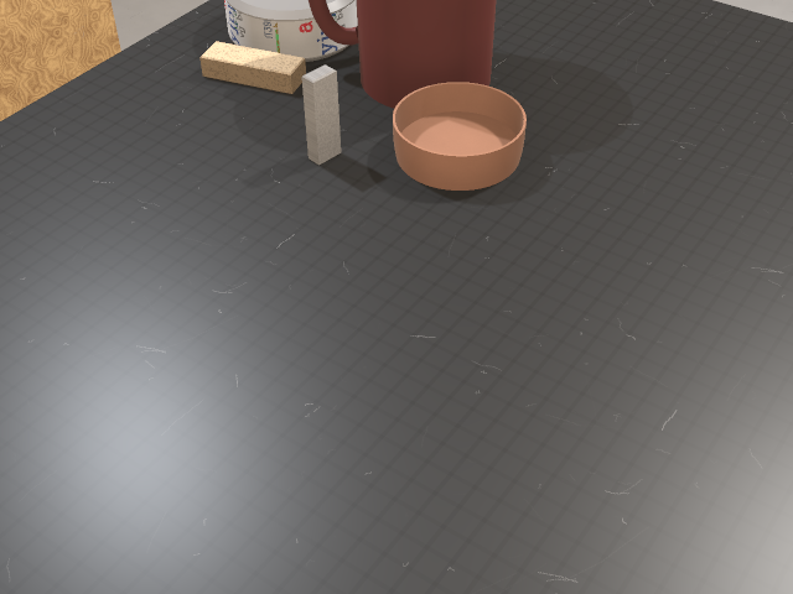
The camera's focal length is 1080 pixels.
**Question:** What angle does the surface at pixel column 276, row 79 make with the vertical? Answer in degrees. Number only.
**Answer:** 0

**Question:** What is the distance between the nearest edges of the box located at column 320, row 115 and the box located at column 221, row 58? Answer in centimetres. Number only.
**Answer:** 5.9

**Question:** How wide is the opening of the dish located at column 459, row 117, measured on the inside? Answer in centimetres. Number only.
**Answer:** 6.8

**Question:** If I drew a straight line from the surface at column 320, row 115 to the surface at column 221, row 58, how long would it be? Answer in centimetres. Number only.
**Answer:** 10.9

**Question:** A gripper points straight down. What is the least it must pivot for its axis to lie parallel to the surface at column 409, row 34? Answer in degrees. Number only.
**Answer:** 1

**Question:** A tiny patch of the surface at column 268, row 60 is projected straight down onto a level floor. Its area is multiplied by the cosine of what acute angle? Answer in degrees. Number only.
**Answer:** 0

